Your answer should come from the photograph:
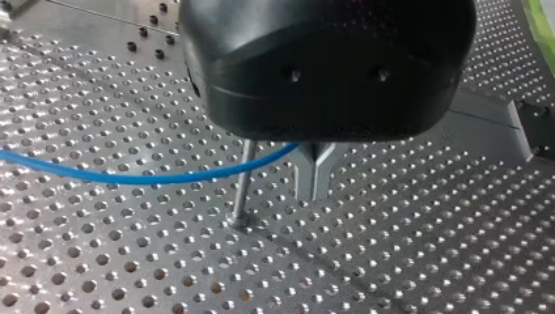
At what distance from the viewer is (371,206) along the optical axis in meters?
0.345

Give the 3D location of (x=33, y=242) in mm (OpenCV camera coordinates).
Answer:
(-169, 50, 271)

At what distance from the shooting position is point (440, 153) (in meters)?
0.415

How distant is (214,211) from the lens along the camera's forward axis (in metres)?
0.315

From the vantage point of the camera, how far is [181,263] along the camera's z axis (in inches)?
11.04

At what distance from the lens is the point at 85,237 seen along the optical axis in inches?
10.99

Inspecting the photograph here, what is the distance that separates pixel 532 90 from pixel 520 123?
0.094m

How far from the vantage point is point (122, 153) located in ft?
1.093

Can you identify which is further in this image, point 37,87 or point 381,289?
point 37,87

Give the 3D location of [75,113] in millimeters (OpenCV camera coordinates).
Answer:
(-183, -50, 353)

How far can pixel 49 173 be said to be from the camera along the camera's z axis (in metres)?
0.309

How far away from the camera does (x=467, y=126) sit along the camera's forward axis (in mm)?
454

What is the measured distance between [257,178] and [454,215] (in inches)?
7.03

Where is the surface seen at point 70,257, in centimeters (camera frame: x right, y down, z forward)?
(-14.2, 5.9, 26.8)

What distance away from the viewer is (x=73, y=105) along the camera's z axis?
0.361 metres

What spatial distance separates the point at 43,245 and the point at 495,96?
51.3cm

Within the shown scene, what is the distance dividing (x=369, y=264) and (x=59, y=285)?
0.215 meters

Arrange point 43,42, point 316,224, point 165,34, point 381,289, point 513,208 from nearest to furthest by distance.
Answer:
point 381,289 → point 316,224 → point 513,208 → point 43,42 → point 165,34

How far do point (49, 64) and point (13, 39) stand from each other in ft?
0.181

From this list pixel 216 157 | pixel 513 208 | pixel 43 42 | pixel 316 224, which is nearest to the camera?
pixel 316 224

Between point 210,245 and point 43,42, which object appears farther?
point 43,42

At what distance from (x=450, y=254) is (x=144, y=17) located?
1.359ft

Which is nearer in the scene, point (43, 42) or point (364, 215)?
point (364, 215)
